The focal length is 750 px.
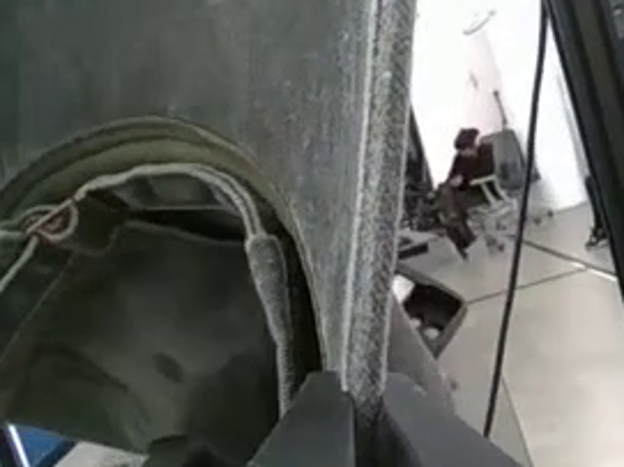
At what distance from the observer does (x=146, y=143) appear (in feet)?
0.554

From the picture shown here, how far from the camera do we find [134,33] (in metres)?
0.172

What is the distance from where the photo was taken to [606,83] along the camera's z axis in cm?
56.4

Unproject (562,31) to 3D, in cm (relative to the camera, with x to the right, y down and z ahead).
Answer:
(18.7, -15.1, 57.2)

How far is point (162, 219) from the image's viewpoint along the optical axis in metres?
0.175

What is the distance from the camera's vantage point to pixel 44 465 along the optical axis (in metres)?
1.063

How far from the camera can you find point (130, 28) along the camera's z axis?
0.173 metres

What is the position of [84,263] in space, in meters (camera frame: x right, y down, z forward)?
(-0.053, 0.007, 0.172)

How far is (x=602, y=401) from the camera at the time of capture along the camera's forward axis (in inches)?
133.52

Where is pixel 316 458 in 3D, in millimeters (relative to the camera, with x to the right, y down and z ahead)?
(0, 23, 76)

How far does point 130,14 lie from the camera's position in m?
0.172

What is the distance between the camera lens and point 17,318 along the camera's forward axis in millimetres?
168
